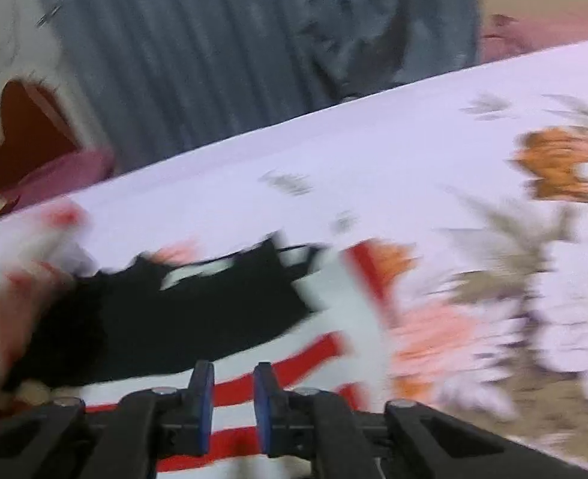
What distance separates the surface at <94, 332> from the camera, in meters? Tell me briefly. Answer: That's 0.319 metres.
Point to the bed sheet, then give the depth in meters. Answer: <453, 146>, 0.395 metres
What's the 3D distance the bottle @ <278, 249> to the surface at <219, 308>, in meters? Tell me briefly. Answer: I can't answer that: there isn't a bottle in the photo.
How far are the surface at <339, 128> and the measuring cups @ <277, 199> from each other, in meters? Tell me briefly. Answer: No measuring cups in view, so I can't say.
